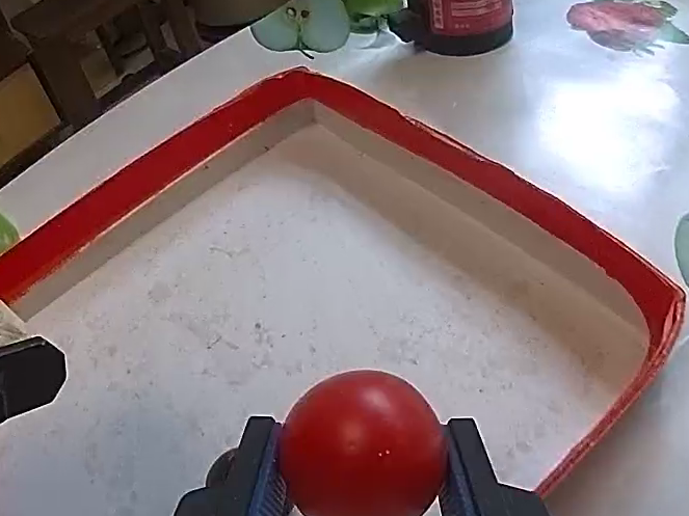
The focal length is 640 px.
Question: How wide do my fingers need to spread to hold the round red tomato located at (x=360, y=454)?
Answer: Around 3.0 centimetres, I'd say.

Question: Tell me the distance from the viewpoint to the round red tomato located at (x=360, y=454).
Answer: Roughly 10.3 centimetres.

